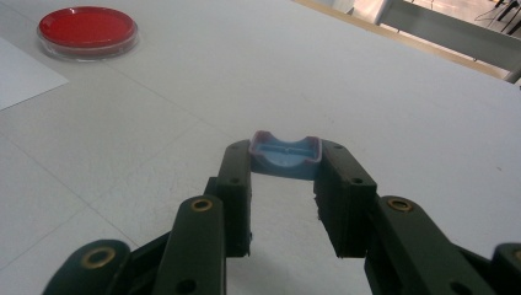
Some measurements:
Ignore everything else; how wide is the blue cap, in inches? 0.4 inches
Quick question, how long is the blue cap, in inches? 0.9 inches
